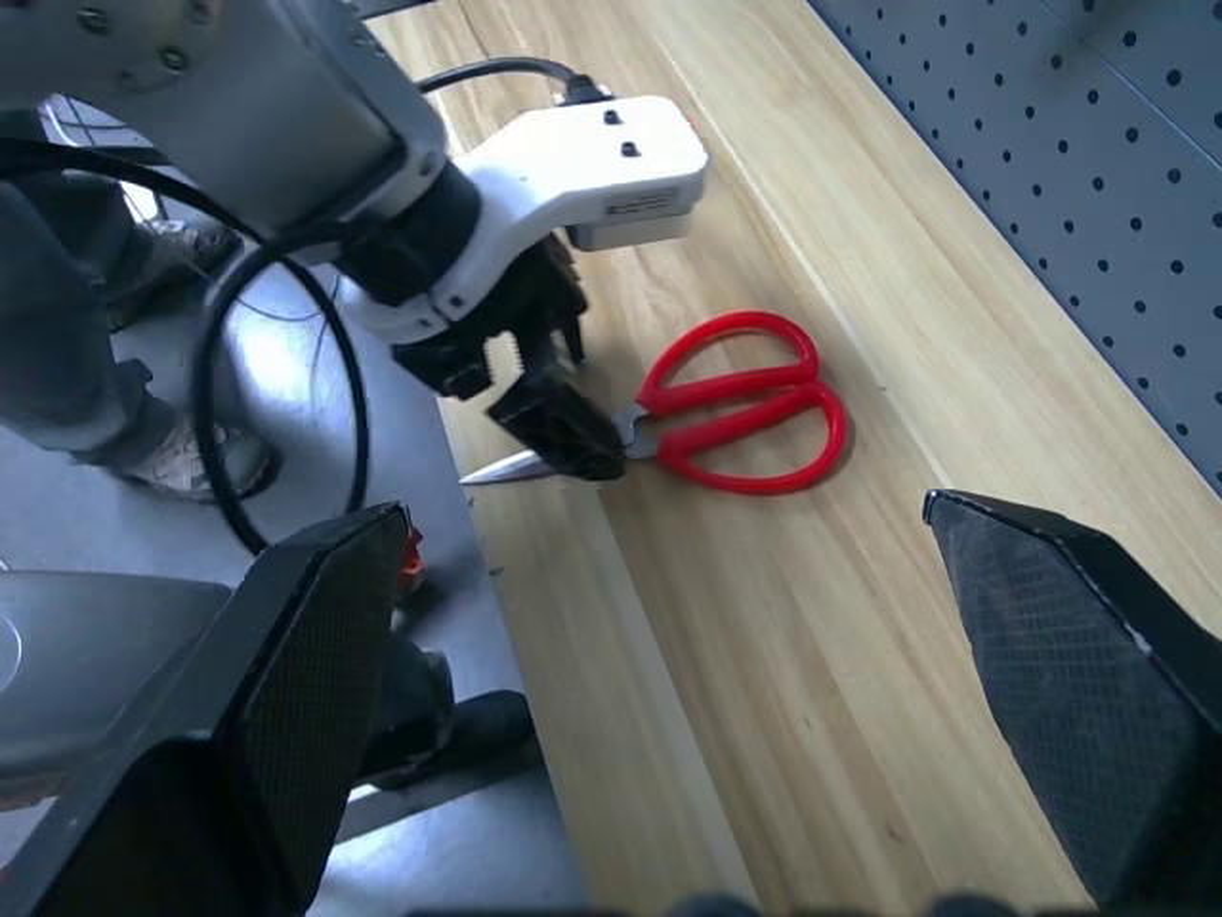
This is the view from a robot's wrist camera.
Would the scissors go between two walls 7 inches apart? (yes/no)
yes
Need depth of the scissors from the camera. [inches]
12.8 inches
